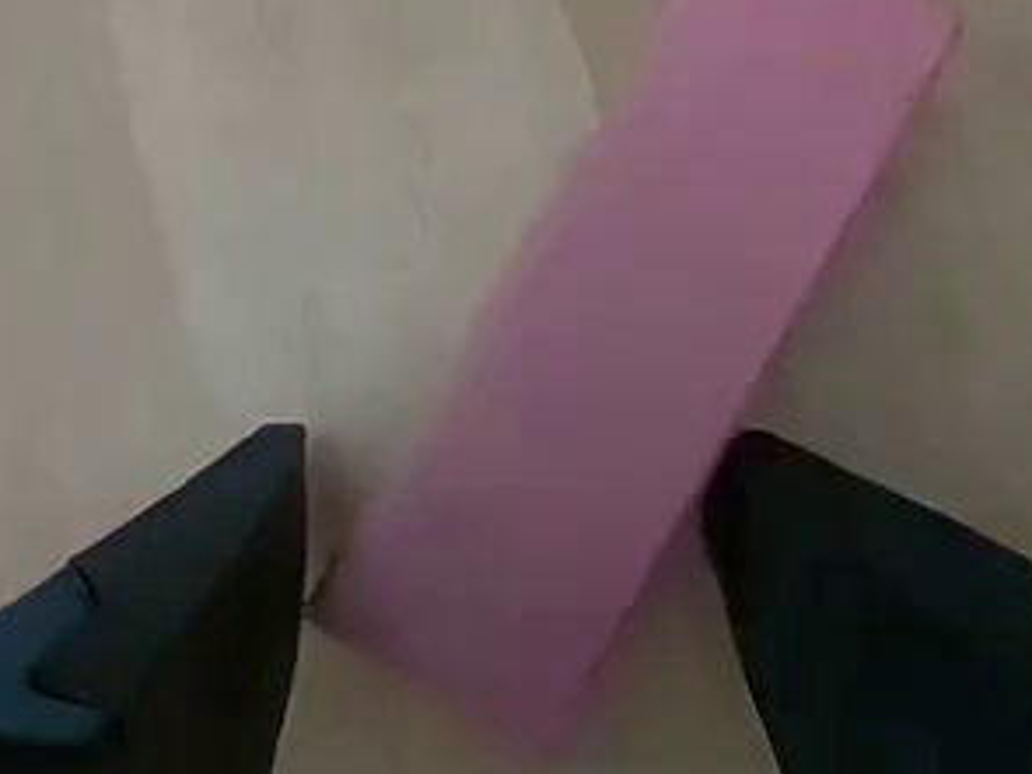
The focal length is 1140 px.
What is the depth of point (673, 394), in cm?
9.5
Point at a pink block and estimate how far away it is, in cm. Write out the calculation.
Location: (505, 548)
Endpoints: (518, 259), (755, 388)
Size in pixels = √((755 − 518)² + (388 − 259)²) = 270 px
Real size ≈ 2.2 cm
Depth = focal length × real size / size in pixels = 1140 × 2.2 / 270 = 9.3 cm
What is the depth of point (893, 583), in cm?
7.5
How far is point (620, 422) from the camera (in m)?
0.095
